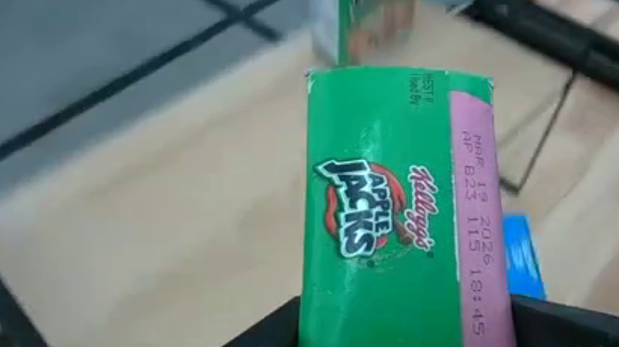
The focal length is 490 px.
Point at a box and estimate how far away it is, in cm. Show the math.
Location: (406, 343)
Edge pixels: (305, 241), (503, 248)
Size in pixels = sqrt((503 - 305)^2 + (248 - 241)^2) = 198 px
Real size: about 3.7 cm
Depth = focal length * real size / size in pixels = 490 * 3.7 / 198 = 9.2 cm
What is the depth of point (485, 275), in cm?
8.9
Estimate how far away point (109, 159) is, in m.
0.34
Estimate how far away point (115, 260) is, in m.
0.29
